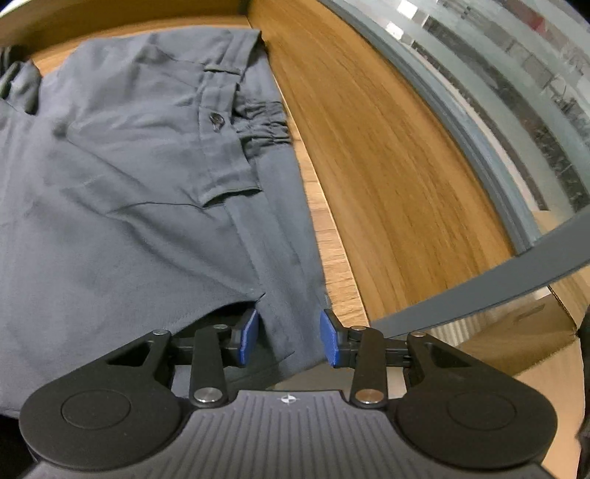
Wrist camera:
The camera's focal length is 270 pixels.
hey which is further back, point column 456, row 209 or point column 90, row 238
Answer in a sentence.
My answer is point column 90, row 238.
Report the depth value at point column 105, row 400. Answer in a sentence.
Point column 105, row 400 sits about 1.8 inches away.
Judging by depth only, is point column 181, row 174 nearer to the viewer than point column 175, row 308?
no
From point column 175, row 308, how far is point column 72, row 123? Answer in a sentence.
They're about 9.5 inches apart.
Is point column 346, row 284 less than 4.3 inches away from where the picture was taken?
no
